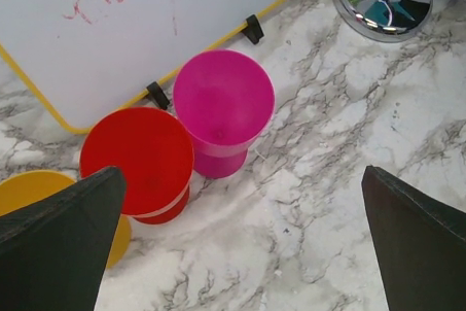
Input: Which horizontal direction in the image must a gripper holding the magenta cup located at (x=222, y=89) go to deliver it to the red cup located at (x=142, y=140), right or left?
Output: Left
Input: Looking from the camera, where would a wedge on the yellow cup located at (x=30, y=186) stop it from drifting sideways into the magenta cup located at (x=222, y=89), left or right?
Output: Right
Input: Suppose a coordinate system puts the yellow cup located at (x=30, y=186) at a higher x than the red cup located at (x=142, y=140). Toward which image side, right or left, does x increase?
Output: Left
